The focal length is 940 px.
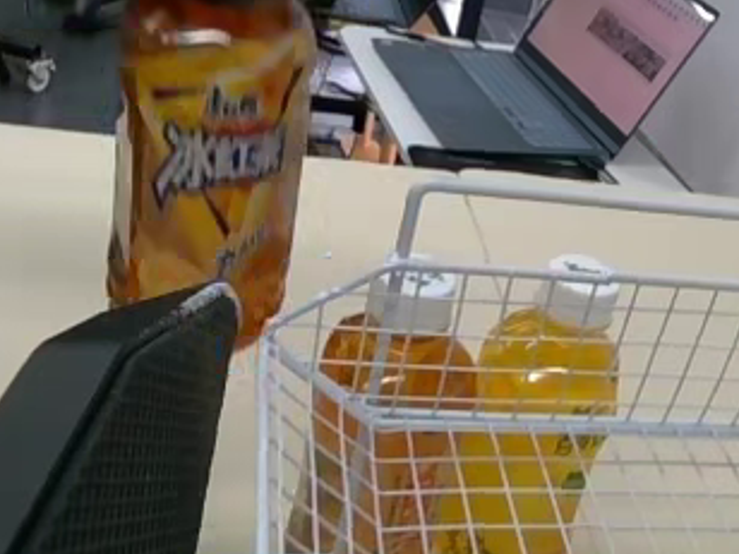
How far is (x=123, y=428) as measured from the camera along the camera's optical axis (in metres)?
0.07

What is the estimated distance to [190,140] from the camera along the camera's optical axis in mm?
301

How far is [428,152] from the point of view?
103.4 cm

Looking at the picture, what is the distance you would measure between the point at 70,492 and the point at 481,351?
303 mm

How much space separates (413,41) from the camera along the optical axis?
4.257 ft

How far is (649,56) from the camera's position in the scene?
1106mm

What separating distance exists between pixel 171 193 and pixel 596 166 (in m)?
0.83

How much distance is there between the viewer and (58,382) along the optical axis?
7.5 centimetres

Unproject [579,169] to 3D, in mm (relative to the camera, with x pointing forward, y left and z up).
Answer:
(1064, -243, 125)

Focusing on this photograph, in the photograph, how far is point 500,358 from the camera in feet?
1.18

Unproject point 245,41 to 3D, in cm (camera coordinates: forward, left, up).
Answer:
(28.7, 3.7, 7.1)

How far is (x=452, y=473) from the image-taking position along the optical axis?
14.74 inches

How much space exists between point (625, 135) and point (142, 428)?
43.06 inches

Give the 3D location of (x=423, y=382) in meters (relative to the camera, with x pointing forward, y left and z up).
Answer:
(0.356, -0.021, -0.039)

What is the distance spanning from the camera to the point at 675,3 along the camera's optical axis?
43.04 inches

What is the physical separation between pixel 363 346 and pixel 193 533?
251 mm
